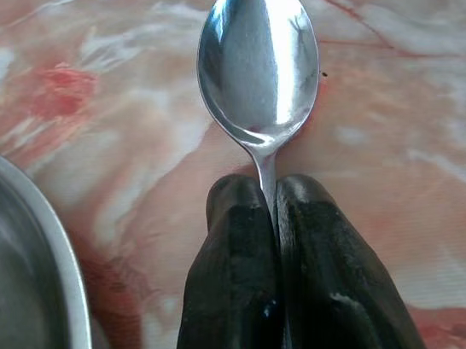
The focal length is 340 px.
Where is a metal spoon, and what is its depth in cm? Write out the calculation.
Position in the image: (259, 66)
Edges: (208, 108), (311, 108)
Span in pixels = 311 - 208 = 103 px
True span ≈ 3.8 cm
Distance from the camera = focal length × true span / span in pixels = 340 × 3.8 / 103 = 12.5 cm
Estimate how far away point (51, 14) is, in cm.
22.1
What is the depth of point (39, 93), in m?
0.177
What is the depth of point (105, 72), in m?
0.183
